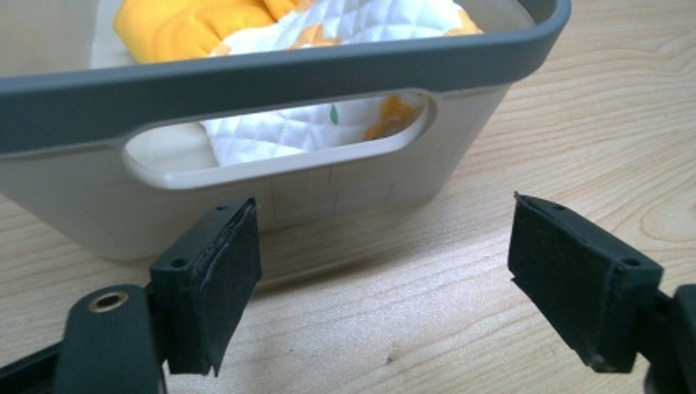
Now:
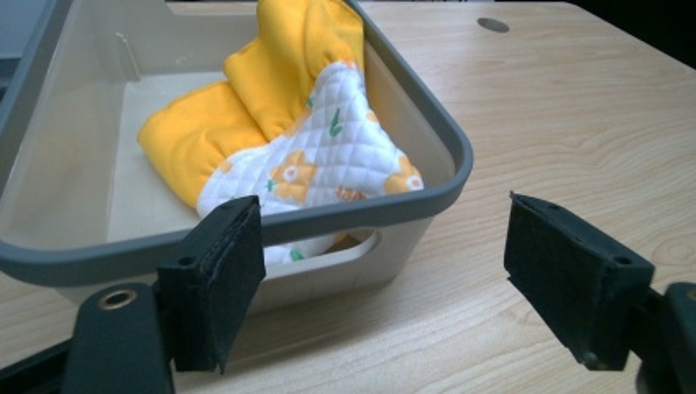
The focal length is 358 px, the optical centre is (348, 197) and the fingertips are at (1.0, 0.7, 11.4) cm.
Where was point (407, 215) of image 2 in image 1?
[477, 77]
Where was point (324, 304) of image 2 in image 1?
[351, 222]
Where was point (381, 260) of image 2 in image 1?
[427, 159]
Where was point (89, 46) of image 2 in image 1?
out of view
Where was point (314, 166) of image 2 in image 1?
[336, 40]
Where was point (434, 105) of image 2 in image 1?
out of view
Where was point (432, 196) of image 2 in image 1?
[516, 42]
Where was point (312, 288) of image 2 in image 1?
[337, 198]
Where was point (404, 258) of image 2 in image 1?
[454, 163]
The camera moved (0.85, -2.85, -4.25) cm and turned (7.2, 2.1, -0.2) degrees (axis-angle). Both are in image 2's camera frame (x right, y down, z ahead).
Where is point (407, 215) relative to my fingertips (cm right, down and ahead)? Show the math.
Same point in image 1: (477, 77)
Lens distortion: small
Without the rotation = (477, 77) rotated by (-7.2, -2.1, 0.2) degrees = (459, 127)
Shift in y = 127 - 215 = -88 px
Pixels from centre = 127 - 197 = -70 px
Depth = (focal length · move down - pixels from centre · move ahead) / shift = (358 · (-2.85) - (-70) · (-4.25)) / (-88) = (-1020.3 - 297.5) / (-88) = -1317.8 / (-88) = 15.0 cm
Right of the camera = (x - centre x) · depth / focal length = (407 - 348) · 15.0 / 358 = 2.5 cm
Down from the camera = (y - centre y) · depth / focal length = (215 - 197) · 15.0 / 358 = 0.8 cm
From the fingertips = (right, down, depth) - fingertips = (2.5, 0.8, 15.0) - (1.0, 0.7, 11.4) = (1.5, 0.1, 3.6) cm
Between the fingers? no
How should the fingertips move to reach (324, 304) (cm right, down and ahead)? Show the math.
Same point in image 1: (351, 222)
Lens distortion: small
Without the rotation = (351, 222) rotated by (-7.2, -2.1, 0.2) degrees = (338, 268)
Shift in y = 268 - 304 = -36 px
Pixels from centre = 268 - 197 = 71 px
Depth = (focal length · move down - pixels from centre · move ahead) / shift = (358 · (-2.85) - 71 · (-4.25)) / (-36) = (-1020.3 - (-301.75)) / (-36) = -718.55 / (-36) = 20.0 cm
Right of the camera = (x - centre x) · depth / focal length = (324 - 348) · 20.0 / 358 = -1.3 cm
Down from the camera = (y - centre y) · depth / focal length = (304 - 197) · 20.0 / 358 = 6.0 cm
From the fingertips = (right, down, depth) - fingertips = (-1.3, 6.0, 20.0) - (1.0, 0.7, 11.4) = (-2.3, 5.3, 8.6) cm
Between the fingers? no
